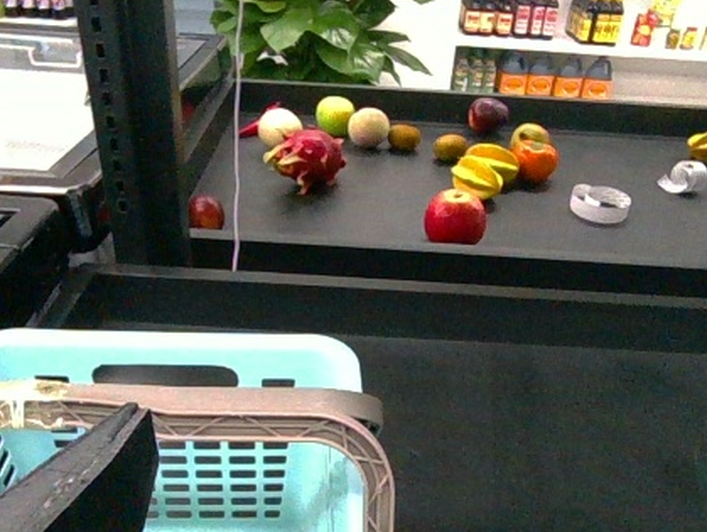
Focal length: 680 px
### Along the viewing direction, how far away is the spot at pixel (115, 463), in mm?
84 millimeters

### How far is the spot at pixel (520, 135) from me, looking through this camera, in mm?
1346 millimeters

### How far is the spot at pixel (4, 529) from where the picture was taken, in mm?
69 millimeters

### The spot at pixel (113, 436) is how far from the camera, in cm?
8.6 centimeters

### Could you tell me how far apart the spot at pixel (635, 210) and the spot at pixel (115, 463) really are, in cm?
127.9 centimeters

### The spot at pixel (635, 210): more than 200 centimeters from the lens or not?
no

